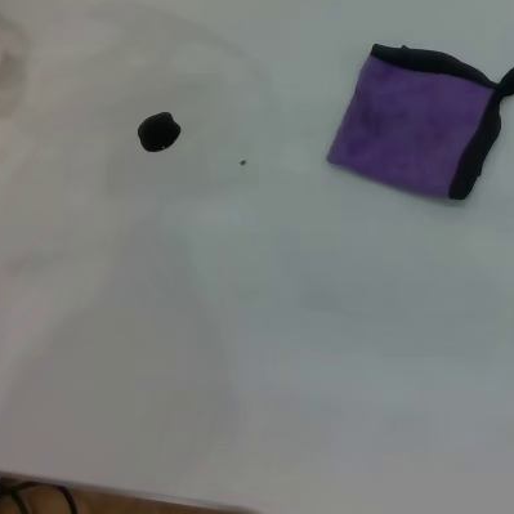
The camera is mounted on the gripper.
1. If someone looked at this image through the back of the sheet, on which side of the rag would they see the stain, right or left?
right
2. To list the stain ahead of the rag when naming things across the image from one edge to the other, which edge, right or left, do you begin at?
left
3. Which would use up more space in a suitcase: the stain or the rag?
the rag
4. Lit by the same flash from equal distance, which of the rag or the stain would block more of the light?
the rag
